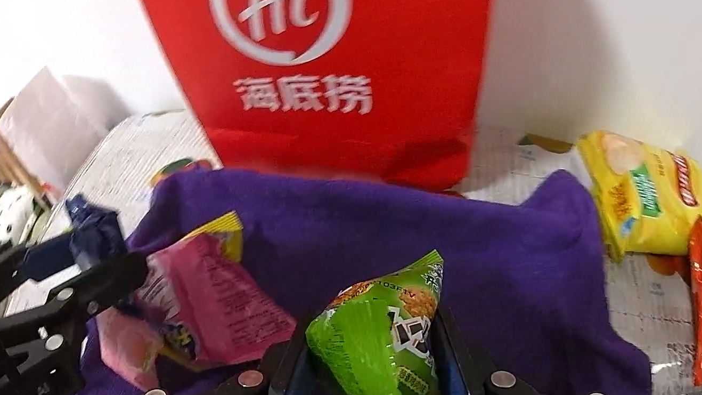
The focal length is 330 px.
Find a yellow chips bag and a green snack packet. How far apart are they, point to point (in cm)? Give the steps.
Yellow chips bag: at (651, 193), depth ≈ 18.1 cm
Green snack packet: at (369, 337), depth ≈ 8.5 cm
Offset in the image plane ≈ 21.5 cm
Depth offset = 18.1 - 8.5 = 9.6 cm
Straight-line distance = √(offset in the image plane² + depth offset²) = √(21.5² + 9.6²) = 23.5 cm
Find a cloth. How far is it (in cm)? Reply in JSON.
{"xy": [523, 280], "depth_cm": 19.7}
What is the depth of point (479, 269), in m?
0.206
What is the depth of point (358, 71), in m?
0.169
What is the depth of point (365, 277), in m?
0.209
